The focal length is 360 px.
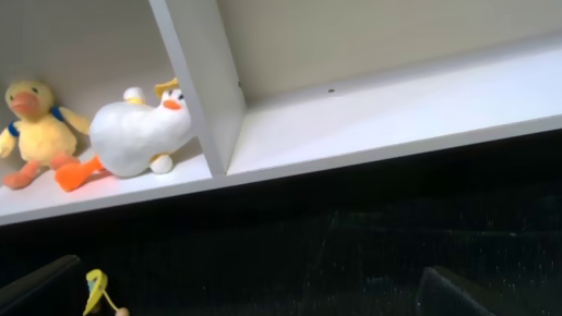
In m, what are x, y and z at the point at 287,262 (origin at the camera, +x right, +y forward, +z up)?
(0.006, 0.336, -0.098)

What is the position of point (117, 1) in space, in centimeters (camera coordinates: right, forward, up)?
(-19.1, 40.2, 18.3)

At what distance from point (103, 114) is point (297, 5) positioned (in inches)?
10.03

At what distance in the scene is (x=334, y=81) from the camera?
1.552ft

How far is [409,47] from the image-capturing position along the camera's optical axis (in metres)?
0.454

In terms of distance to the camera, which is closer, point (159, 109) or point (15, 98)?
point (159, 109)

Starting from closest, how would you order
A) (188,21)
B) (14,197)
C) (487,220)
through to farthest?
(188,21) → (487,220) → (14,197)

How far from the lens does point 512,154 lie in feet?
1.309

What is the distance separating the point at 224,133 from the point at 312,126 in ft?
0.296

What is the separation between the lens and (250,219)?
0.404 metres

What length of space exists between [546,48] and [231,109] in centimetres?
35.1

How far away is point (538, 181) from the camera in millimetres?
358

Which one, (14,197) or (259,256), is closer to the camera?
(259,256)

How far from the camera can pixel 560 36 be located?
428 millimetres

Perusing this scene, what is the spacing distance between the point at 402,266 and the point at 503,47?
1.012 feet

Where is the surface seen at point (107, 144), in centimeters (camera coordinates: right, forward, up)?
(-17.1, 33.9, 1.3)

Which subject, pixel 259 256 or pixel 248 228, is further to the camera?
pixel 248 228

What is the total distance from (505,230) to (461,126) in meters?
0.099

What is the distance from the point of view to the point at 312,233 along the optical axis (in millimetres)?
363

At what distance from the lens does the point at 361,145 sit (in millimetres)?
311

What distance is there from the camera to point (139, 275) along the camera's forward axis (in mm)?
363

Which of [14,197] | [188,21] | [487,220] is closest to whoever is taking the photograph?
[188,21]

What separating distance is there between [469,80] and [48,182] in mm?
472
